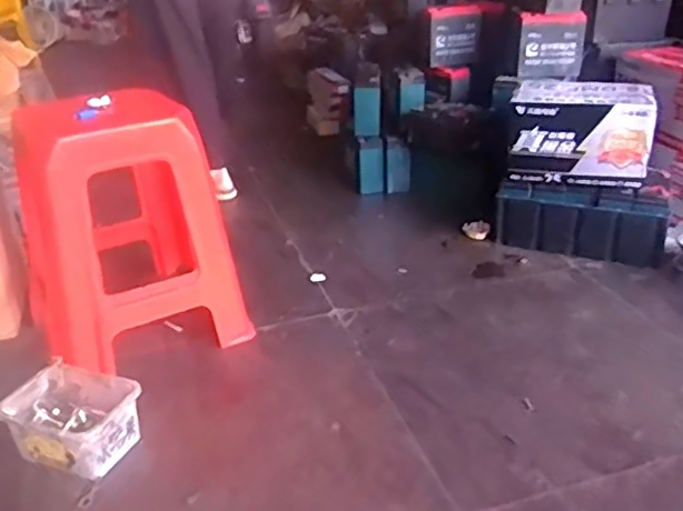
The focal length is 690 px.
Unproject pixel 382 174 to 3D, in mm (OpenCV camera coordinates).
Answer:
(120, -237, 2038)

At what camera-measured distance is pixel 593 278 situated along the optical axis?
1.562 metres

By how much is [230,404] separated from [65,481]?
28.6 cm

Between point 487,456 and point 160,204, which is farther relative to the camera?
point 160,204

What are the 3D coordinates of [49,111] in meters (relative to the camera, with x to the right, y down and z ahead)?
(-0.541, -0.267, 1.282)

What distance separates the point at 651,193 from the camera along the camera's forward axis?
158.7 cm

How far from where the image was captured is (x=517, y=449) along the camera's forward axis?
1.080 m

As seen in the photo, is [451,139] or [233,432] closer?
[233,432]

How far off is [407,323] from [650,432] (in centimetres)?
50.4

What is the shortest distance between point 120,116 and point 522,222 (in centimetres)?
96.4

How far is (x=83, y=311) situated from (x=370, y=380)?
51.8cm

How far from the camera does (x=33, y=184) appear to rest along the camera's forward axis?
4.103ft

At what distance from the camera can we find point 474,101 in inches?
79.11

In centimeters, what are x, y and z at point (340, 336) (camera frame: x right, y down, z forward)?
(-0.1, 16.2, 138.9)

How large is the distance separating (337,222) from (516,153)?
0.515 metres

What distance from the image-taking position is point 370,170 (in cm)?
204.7

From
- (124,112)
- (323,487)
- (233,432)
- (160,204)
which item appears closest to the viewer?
(323,487)

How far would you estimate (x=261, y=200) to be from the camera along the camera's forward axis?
2005mm

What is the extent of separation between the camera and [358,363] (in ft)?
4.268

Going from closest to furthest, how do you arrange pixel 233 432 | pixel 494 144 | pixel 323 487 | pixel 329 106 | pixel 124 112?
pixel 323 487
pixel 233 432
pixel 124 112
pixel 494 144
pixel 329 106

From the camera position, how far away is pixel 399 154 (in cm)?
201.7

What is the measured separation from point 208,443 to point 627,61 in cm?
159.7

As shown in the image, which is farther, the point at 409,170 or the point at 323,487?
the point at 409,170
